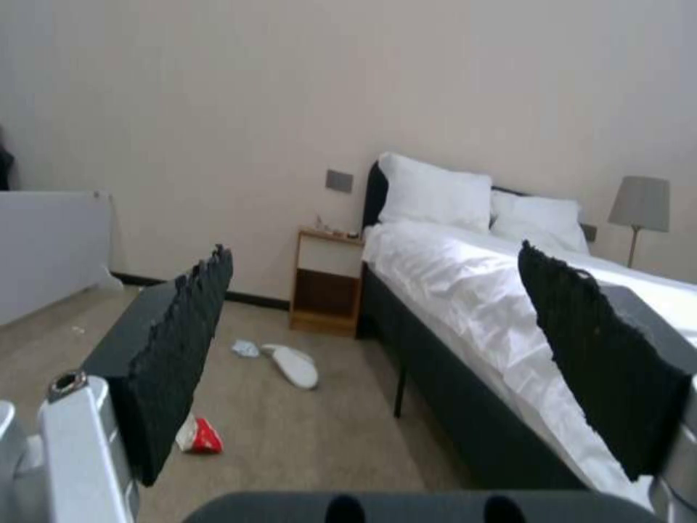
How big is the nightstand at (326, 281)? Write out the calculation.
True size ≈ 39.9 cm
Edge pixels: (294, 278), (361, 285)
Size in pixels = sqrt((361 - 294)^2 + (285 - 278)^2) = 67 px
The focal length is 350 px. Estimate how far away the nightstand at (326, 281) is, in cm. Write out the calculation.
Distance = focal length * true size / size in pixels = 350 * 39.9 / 67 = 208.4 cm
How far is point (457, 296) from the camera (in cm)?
93.2
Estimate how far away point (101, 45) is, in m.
1.96
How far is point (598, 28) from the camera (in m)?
2.33
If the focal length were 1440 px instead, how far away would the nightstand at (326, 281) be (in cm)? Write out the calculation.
Distance = focal length * true size / size in pixels = 1440 * 39.9 / 67 = 857.6 cm
